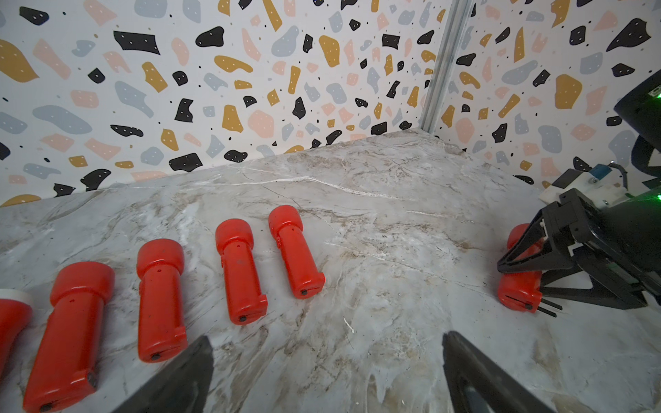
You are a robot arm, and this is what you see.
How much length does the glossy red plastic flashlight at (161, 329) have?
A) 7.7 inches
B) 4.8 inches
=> B
